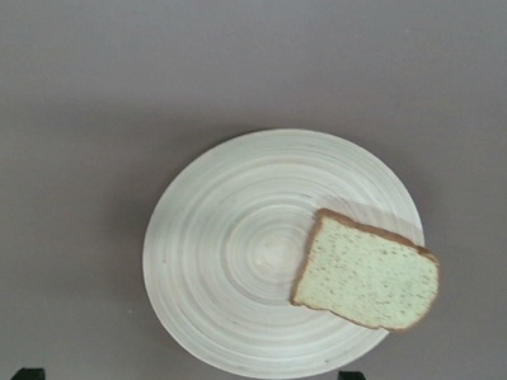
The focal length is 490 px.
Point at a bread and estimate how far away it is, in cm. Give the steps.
Pixel: (364, 273)
Edge pixels: (306, 255), (435, 296)
Apparent size = √((435 − 306)² + (296 − 255)²) = 135 px
True size ≈ 13.9 cm
Distance = focal length × true size / apparent size = 490 × 13.9 / 135 = 50.5 cm
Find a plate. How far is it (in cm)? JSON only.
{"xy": [230, 223], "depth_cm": 53.5}
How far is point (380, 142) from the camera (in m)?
0.52
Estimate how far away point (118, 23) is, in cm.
47.3
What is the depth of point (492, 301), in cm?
59.0
